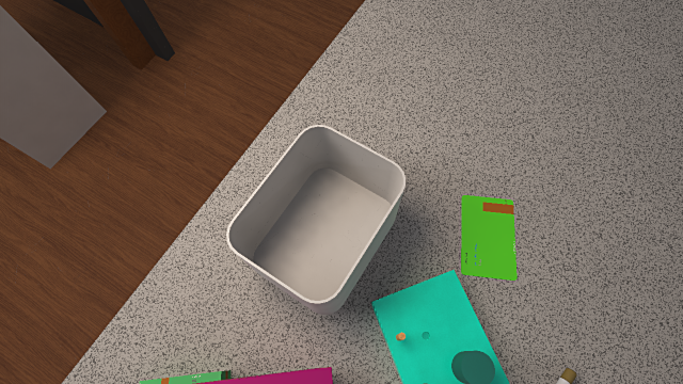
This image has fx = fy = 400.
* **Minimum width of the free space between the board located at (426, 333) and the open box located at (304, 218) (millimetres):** 22
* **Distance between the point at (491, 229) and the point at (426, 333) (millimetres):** 128
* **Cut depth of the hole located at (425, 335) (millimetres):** 3
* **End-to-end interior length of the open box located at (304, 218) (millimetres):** 135
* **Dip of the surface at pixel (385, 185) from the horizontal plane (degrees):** 90
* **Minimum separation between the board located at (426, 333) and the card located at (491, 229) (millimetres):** 10
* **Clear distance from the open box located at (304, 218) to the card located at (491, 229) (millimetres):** 69
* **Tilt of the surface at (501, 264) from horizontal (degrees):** 0
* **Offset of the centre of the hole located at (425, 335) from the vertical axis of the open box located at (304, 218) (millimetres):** 136
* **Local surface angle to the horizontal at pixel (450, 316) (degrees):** 0
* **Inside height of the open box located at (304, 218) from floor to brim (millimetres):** 86
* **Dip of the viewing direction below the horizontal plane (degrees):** 67
